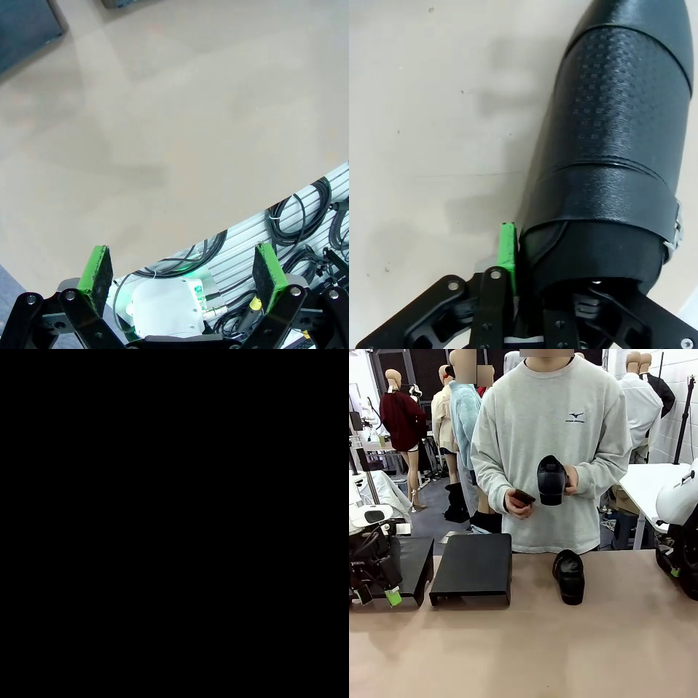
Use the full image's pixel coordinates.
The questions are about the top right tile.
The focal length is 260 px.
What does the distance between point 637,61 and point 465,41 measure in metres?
0.104

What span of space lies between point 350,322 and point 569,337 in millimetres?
299

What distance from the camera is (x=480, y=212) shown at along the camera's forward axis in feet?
0.610

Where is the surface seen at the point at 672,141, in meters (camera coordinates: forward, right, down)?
(0.113, 0.071, -0.016)

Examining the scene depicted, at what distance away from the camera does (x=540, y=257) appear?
0.098 m

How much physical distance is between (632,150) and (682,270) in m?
0.182

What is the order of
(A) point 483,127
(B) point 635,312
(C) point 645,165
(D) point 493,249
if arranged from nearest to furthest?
(B) point 635,312, (C) point 645,165, (A) point 483,127, (D) point 493,249

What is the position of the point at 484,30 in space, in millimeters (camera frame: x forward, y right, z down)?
(149, -24, -91)

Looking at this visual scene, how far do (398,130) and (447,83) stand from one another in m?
0.048

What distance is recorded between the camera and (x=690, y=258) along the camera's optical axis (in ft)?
0.670

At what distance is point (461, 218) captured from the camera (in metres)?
0.187

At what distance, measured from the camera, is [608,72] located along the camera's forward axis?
110 millimetres

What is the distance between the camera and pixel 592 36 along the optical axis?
4.60 inches

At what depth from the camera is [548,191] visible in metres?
0.108

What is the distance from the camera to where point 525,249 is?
10.9cm

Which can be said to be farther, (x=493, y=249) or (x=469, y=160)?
(x=493, y=249)

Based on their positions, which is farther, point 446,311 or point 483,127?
point 483,127
